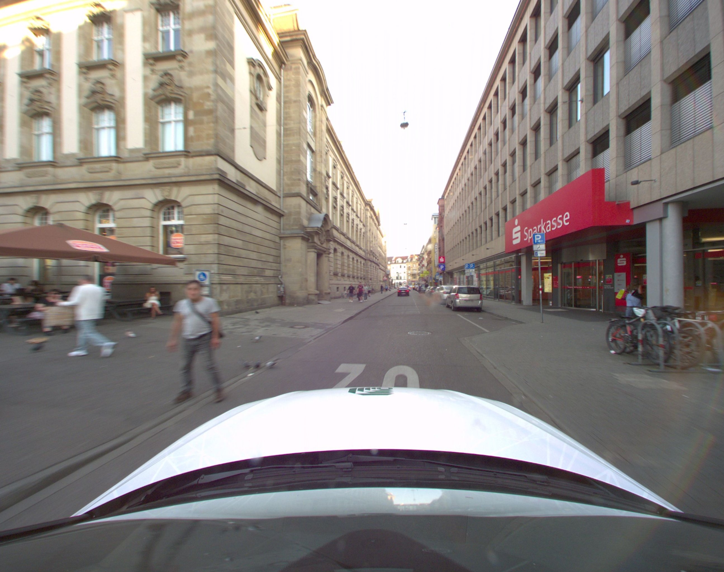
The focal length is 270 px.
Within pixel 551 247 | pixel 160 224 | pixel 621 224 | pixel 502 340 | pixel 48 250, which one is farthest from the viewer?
pixel 551 247

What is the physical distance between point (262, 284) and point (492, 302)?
17.1 metres

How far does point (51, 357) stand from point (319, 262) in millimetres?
17874

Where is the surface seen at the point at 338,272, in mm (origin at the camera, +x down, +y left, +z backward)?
(-1371, 3321, -31088)

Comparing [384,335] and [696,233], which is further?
[696,233]

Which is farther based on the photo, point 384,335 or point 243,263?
point 243,263

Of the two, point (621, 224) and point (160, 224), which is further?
point (160, 224)

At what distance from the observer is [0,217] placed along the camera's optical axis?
571 inches

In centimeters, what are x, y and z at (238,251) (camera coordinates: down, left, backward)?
(-172, 673, -1421)

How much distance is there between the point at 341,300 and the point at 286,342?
18.8 m

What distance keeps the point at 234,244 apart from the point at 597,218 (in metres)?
15.5

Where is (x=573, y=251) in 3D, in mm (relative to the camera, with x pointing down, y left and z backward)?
(-1750, -11127, -14642)

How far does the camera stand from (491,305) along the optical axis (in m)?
19.4

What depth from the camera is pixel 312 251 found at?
1983cm

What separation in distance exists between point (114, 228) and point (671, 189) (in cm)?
2285

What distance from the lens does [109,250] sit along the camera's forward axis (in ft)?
31.0

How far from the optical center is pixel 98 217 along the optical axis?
14.2 metres

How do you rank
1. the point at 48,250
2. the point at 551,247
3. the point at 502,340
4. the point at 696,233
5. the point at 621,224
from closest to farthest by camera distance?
the point at 502,340 < the point at 48,250 < the point at 621,224 < the point at 696,233 < the point at 551,247

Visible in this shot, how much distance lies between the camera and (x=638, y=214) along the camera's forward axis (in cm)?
907

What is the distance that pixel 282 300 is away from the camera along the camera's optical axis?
18480 mm

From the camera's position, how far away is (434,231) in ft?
225

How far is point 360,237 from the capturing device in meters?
46.0

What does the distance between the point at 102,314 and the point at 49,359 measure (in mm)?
1151
